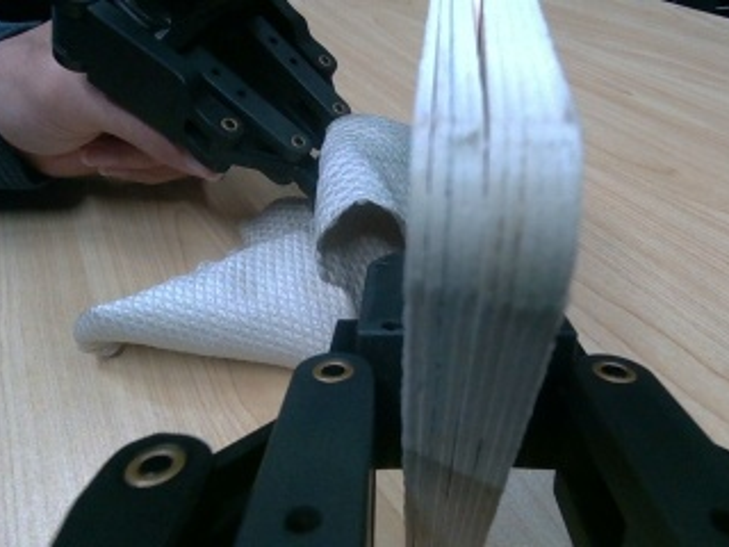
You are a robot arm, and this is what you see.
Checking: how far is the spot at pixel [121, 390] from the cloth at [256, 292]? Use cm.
5.8cm

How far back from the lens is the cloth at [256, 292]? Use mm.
166mm

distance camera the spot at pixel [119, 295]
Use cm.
20.8cm

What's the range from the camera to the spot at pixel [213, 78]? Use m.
0.158m

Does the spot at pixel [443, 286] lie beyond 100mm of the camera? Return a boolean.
false

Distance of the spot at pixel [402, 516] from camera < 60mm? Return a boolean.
false

